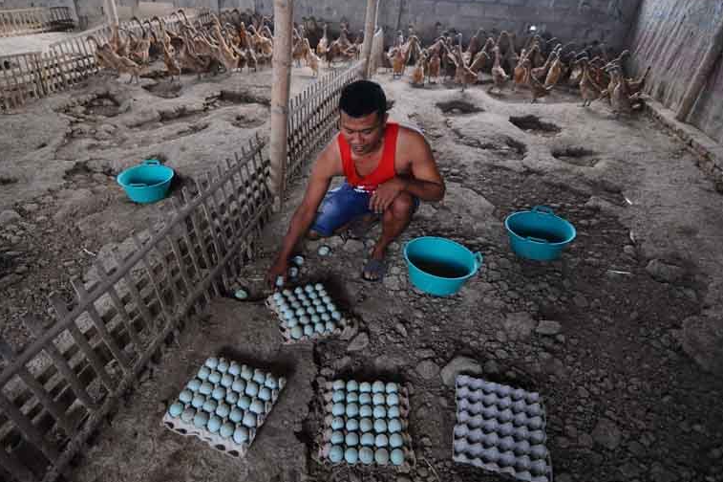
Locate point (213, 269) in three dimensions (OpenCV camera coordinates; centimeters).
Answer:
(-116, 22, 303)

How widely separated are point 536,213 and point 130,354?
11.6 feet

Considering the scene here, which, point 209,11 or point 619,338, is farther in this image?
point 209,11

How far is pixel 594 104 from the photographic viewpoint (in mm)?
8060

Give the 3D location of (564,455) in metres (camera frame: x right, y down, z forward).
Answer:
(1.15, 1.21, 2.16)

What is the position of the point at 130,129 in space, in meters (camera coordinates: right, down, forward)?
(-3.72, -1.79, 6.29)

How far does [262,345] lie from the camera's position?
2725 mm

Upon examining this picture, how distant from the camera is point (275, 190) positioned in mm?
4081

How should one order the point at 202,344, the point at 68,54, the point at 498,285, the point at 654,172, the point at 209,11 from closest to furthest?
the point at 202,344 < the point at 498,285 < the point at 654,172 < the point at 68,54 < the point at 209,11

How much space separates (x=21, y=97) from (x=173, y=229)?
685 cm

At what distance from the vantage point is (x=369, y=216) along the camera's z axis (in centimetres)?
399

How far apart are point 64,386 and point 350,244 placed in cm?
233

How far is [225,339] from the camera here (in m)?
2.75

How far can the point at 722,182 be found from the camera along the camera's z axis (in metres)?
5.00

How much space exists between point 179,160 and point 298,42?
5593 mm

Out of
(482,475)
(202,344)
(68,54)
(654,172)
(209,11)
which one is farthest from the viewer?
(209,11)

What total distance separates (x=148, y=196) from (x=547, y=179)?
15.8 feet

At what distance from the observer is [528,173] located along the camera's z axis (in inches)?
205

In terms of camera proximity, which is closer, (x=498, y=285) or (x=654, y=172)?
(x=498, y=285)

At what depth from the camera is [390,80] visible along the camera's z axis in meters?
9.14

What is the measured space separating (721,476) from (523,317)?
133 cm

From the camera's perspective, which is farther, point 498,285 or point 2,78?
point 2,78

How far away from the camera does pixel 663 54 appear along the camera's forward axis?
7.84 metres
